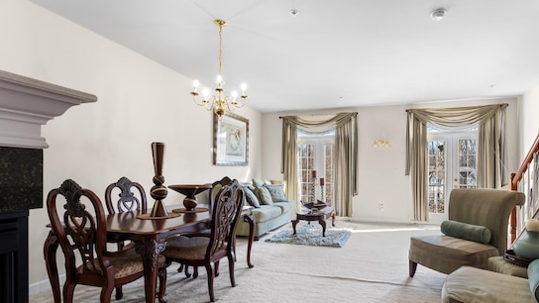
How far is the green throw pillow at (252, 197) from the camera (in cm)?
512.9
